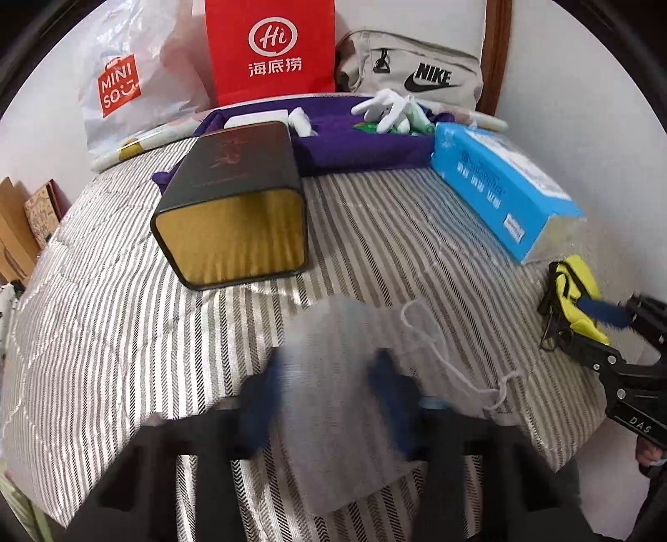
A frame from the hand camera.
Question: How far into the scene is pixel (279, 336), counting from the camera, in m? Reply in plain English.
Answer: Measured from the camera, pixel (279, 336) is 0.133 meters away.

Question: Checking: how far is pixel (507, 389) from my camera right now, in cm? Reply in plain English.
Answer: The depth of pixel (507, 389) is 11.3 centimeters.

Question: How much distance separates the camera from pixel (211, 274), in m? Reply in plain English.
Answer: The range from the camera to pixel (211, 274) is 0.140 meters.

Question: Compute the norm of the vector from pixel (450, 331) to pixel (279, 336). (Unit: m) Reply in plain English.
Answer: Measured in 3D, the distance from pixel (450, 331) to pixel (279, 336) is 0.096 meters.

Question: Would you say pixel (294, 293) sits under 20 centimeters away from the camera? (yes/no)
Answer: yes

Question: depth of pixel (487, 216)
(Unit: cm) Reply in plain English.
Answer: Measured from the camera, pixel (487, 216) is 18.8 centimeters away.

